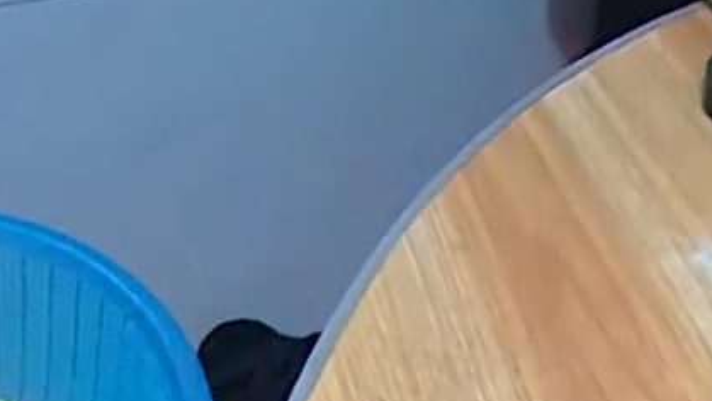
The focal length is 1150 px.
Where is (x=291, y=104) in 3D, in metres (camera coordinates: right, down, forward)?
(-0.068, -0.101, 1.204)

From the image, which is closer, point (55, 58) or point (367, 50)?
point (55, 58)

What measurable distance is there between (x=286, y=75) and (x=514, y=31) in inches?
10.11

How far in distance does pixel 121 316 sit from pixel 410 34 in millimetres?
610

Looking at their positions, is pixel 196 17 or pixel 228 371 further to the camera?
pixel 228 371

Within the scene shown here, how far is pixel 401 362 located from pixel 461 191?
102 mm

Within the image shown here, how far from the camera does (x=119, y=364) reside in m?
0.69

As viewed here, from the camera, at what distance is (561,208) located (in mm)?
511

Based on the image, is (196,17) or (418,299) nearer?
(418,299)

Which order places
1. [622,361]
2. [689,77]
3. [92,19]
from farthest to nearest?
[92,19] > [689,77] > [622,361]

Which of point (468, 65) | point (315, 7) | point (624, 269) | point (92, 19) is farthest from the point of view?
point (468, 65)

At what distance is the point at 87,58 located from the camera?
100.7 cm

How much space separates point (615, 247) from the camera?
49.1cm

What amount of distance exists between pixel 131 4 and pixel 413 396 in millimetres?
647

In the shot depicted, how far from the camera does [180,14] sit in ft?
3.35

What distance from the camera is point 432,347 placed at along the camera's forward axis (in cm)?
43.5

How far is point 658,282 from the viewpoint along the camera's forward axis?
1.556ft

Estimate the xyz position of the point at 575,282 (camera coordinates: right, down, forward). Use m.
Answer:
(0.087, 0.033, 0.471)

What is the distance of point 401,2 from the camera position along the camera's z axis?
3.812 ft

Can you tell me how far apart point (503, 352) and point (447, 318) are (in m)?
0.03

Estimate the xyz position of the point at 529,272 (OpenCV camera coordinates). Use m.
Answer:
(0.069, 0.029, 0.472)

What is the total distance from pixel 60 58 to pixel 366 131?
396 millimetres

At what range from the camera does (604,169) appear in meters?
0.53
